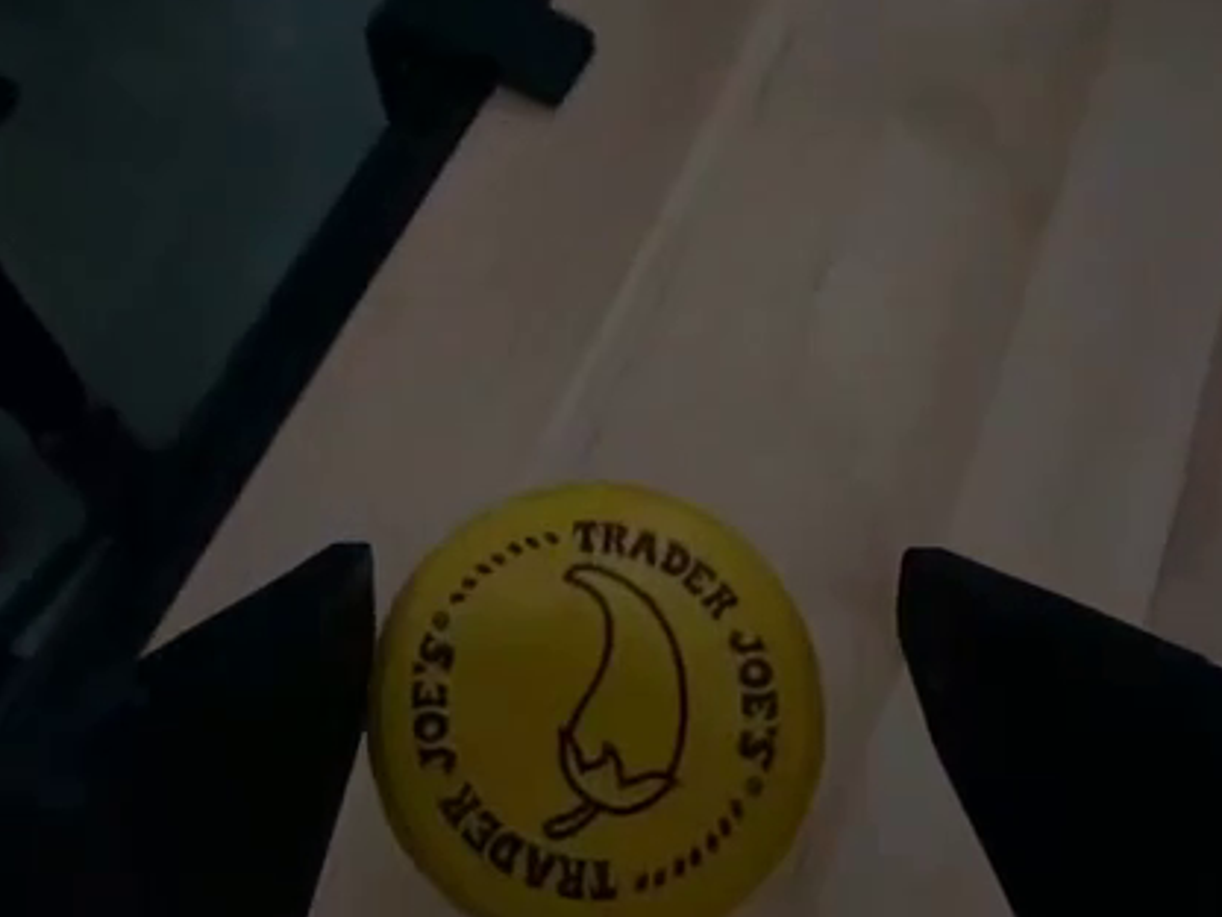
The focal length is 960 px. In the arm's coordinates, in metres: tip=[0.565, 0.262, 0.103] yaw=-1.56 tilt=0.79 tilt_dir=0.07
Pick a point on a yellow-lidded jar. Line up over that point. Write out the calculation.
Yellow-lidded jar: at (594, 703)
Spot straight below the gripper: (655, 582)
Error right in the picture ≈ -0.007 m
Error up in the picture ≈ -0.016 m
Picture right, in the arm's axes = (cos(yaw), sin(yaw)) = (cos(-1.56), sin(-1.56)) = (0.011, -1.000)
Picture up, in the arm's axes = (-sin(yaw), cos(yaw)) = (1.000, 0.011)
Move = error right · picture right + error up · picture up = -0.007 · (0.011, -1.000) + (-0.016) · (1.000, 0.011) = (-0.016, 0.007) m
Goal = tip + move = (0.565, 0.262) + (-0.016, 0.007) = (0.549, 0.269) m
Length of the move = √((-0.016)² + 0.007²) = 0.017 m
Lined up before moving (within 0.02 m)? 0.017 < 0.02, so yes
